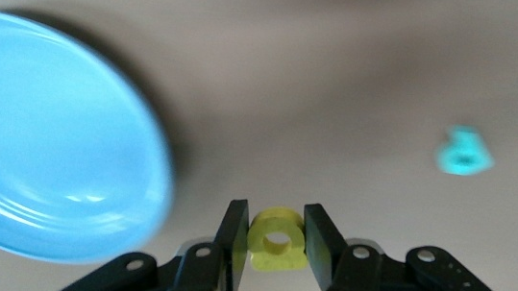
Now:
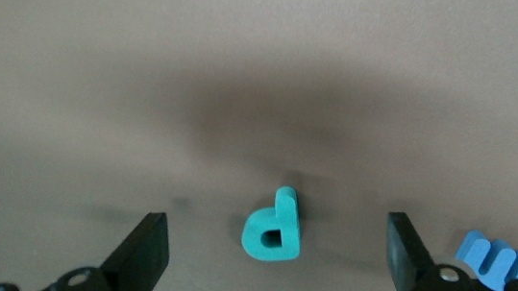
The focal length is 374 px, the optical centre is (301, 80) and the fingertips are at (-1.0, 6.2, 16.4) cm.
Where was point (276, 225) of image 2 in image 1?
[465, 152]
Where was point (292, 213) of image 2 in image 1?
[477, 142]
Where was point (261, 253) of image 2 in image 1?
[465, 170]
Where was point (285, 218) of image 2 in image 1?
[471, 147]
